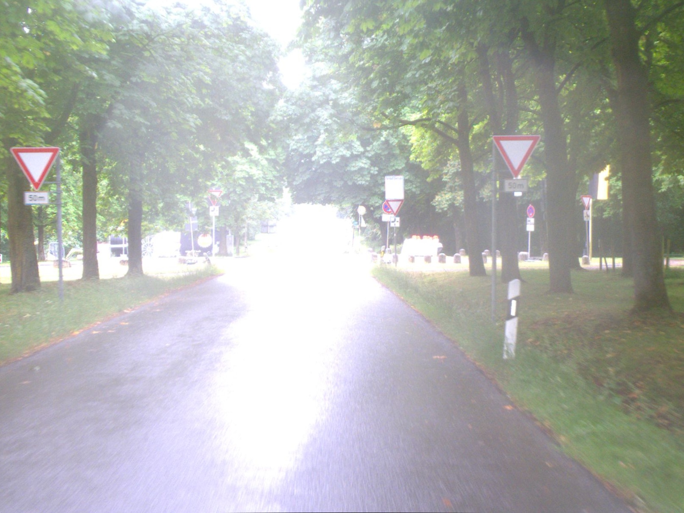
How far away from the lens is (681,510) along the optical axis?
872 centimetres

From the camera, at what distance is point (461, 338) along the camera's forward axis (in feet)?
68.1

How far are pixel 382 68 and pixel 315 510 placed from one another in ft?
117

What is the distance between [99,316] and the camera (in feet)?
79.3

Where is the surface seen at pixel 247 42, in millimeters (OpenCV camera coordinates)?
(-2847, -6367, 43917)

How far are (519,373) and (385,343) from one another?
11.6 feet

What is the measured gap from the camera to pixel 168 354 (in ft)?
57.8

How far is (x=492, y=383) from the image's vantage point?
14967mm

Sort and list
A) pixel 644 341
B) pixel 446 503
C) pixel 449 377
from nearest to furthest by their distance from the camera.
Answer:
pixel 446 503
pixel 449 377
pixel 644 341

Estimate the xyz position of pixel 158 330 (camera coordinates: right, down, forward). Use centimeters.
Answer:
(-270, 108, 2158)

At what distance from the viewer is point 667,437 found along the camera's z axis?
40.4ft

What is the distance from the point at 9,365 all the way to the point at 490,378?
5.87 meters

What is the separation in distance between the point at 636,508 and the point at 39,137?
22.7m

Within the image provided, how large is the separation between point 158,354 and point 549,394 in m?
6.20

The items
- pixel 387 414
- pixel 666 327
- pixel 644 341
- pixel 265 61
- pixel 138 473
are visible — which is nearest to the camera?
pixel 138 473

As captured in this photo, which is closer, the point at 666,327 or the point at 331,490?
the point at 331,490

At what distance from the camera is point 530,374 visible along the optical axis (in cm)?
1565

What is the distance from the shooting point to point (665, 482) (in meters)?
9.38

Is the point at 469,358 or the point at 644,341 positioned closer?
the point at 469,358

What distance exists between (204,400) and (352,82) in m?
40.6

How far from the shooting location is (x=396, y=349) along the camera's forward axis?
1858 cm

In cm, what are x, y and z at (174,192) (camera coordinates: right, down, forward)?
(-601, -228, 5261)

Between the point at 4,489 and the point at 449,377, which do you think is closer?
the point at 4,489
